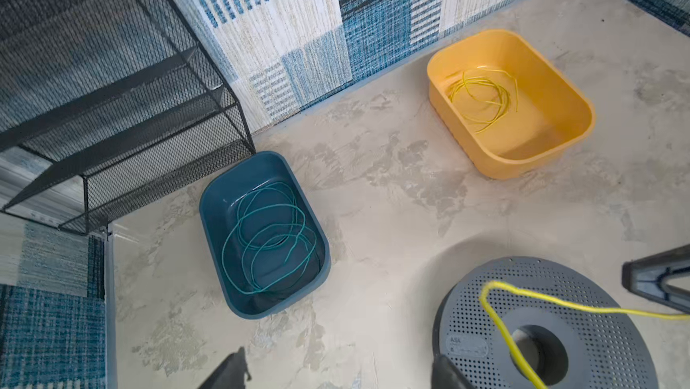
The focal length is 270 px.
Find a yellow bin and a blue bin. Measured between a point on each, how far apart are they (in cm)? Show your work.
Yellow bin: pixel (509, 164), depth ~ 37.3 cm
Blue bin: pixel (215, 235), depth ~ 43.8 cm
Offset in the image plane ~ 45.0 cm
Depth offset = 43.8 - 37.3 = 6.5 cm
Total distance = sqrt(offset in the image plane**2 + depth offset**2) = sqrt(45.0**2 + 6.5**2) = 45.5 cm
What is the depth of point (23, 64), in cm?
36.3
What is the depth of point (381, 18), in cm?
51.5
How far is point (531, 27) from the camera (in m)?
0.537
